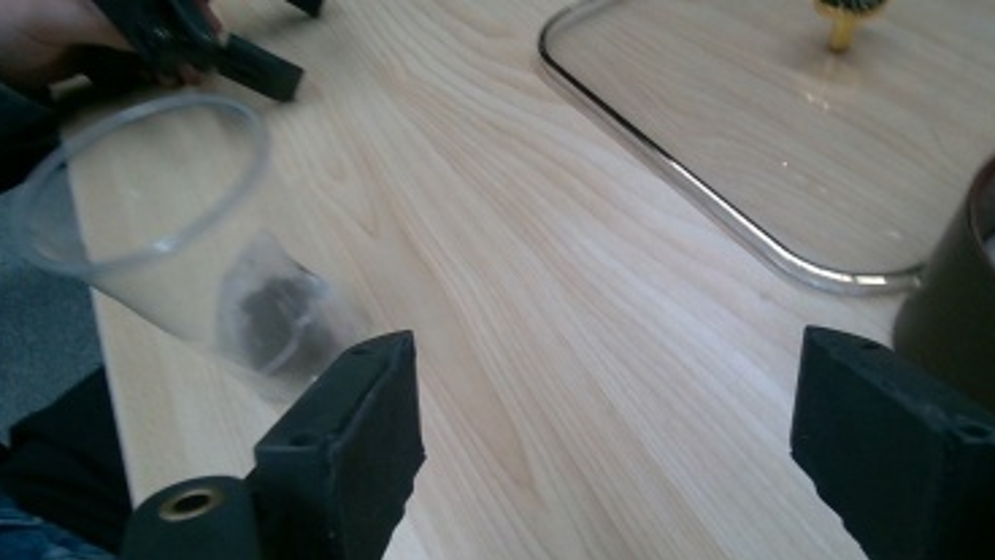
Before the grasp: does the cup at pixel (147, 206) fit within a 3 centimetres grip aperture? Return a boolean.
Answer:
false
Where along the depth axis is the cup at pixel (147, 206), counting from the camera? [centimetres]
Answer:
Depth: 19.4 centimetres.
